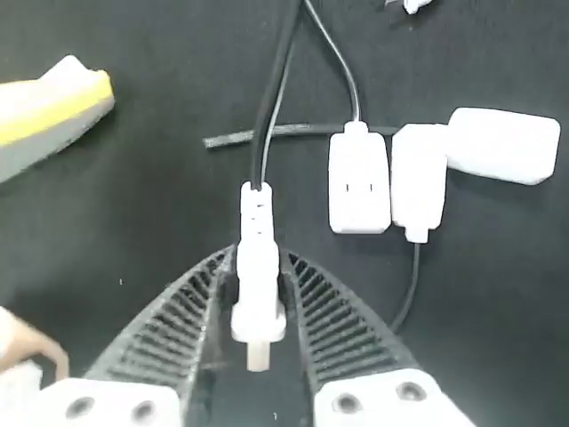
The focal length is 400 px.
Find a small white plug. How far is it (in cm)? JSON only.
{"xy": [420, 144], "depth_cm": 19.7}
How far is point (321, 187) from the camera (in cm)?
22.8
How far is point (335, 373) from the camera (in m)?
0.08
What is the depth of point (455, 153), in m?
0.21
